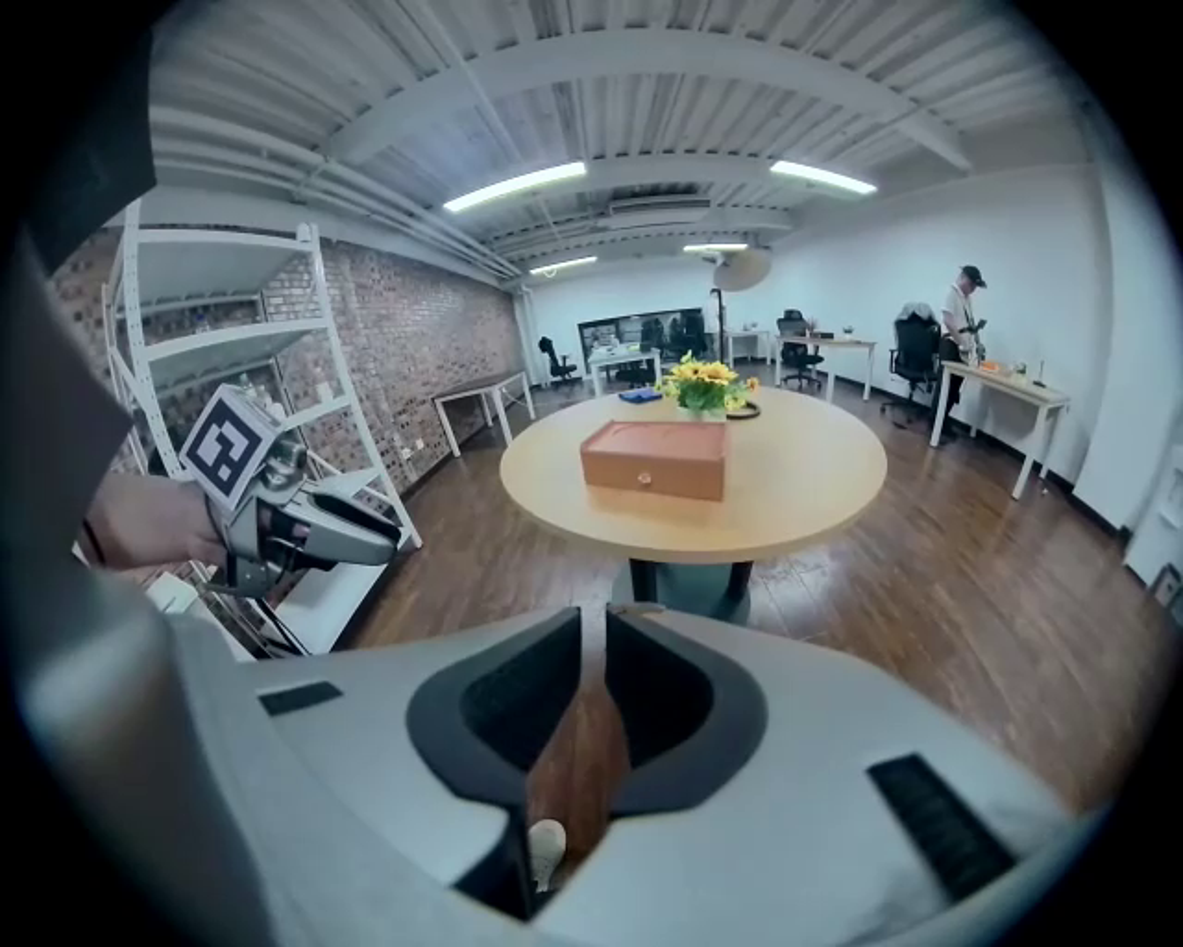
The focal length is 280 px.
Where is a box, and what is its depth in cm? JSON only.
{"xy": [655, 461], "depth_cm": 42.2}
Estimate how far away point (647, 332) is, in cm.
443.6
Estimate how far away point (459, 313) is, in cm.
305.4
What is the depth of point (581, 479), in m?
0.523
